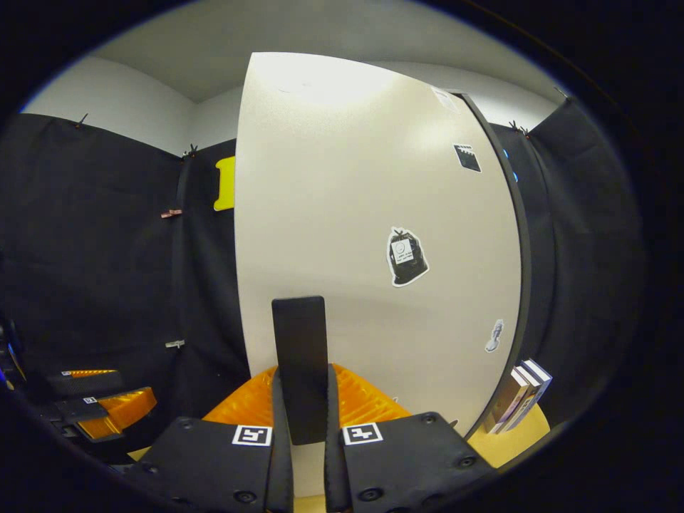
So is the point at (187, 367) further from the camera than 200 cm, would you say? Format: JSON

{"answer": false}

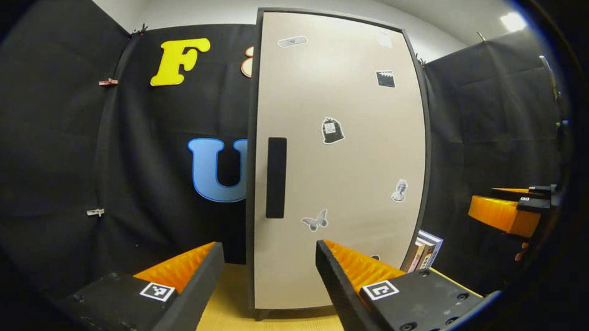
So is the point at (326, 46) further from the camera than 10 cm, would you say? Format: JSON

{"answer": true}

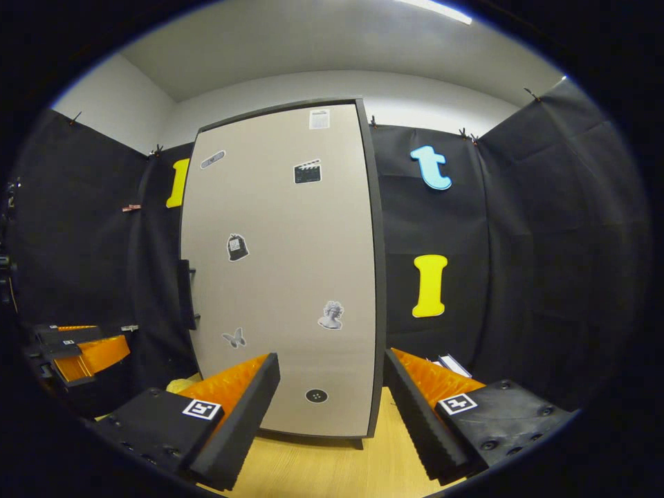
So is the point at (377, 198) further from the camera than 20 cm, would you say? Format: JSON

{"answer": true}

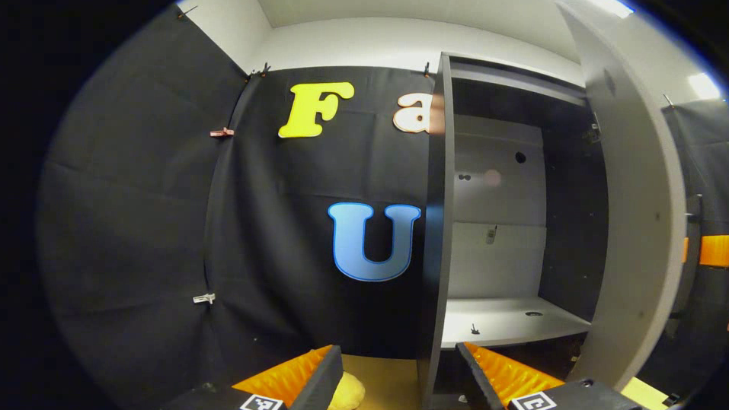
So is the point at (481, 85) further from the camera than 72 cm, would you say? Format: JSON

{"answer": false}

